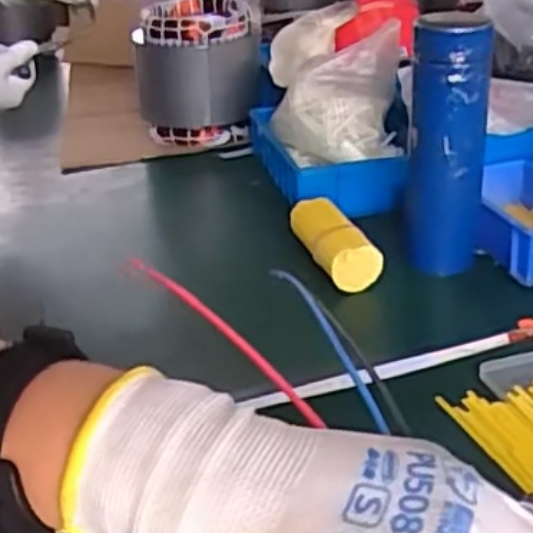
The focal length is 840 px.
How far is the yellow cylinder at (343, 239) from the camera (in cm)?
75.5
